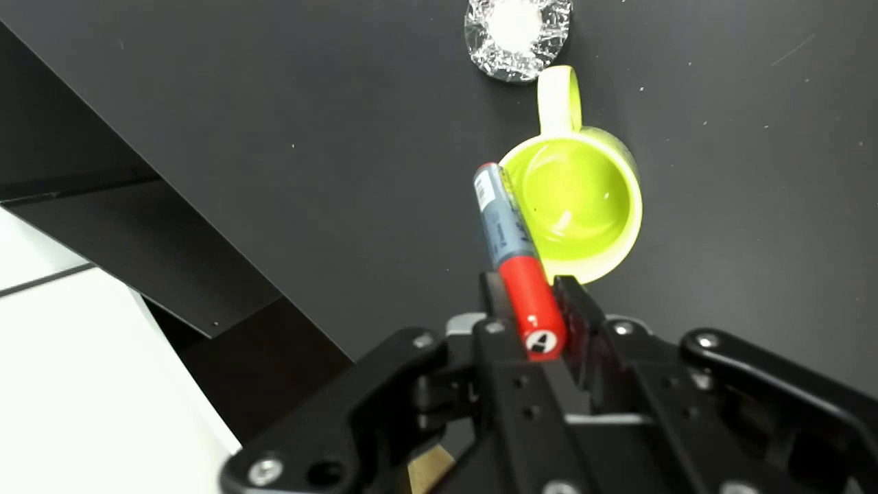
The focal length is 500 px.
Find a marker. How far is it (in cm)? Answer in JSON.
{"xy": [516, 265], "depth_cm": 17.4}
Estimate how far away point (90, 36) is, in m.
0.493
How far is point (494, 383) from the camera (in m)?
0.098
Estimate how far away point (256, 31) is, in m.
0.426
